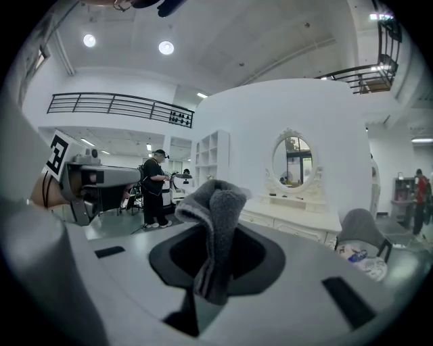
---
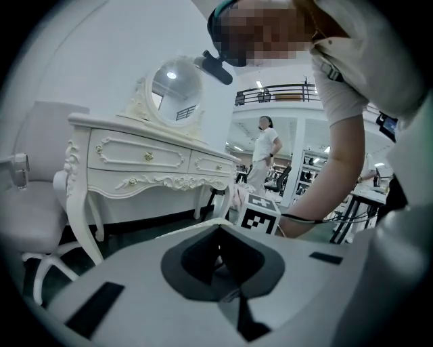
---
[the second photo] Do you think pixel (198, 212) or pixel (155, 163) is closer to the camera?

pixel (155, 163)

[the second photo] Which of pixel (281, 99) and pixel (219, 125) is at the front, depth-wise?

pixel (219, 125)

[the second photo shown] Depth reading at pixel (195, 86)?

0.80 meters

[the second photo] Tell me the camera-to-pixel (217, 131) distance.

1.15 meters

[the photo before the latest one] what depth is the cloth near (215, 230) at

0.08 meters

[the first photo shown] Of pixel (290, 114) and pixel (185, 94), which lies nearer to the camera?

pixel (290, 114)

